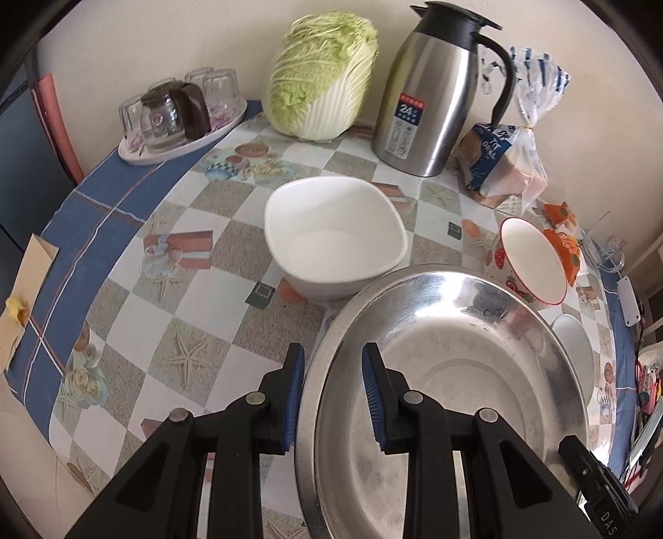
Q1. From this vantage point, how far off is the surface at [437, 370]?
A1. 143 mm

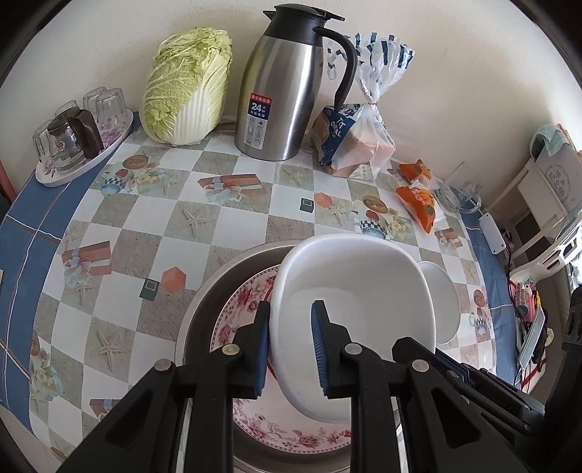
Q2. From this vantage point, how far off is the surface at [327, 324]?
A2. 95 mm

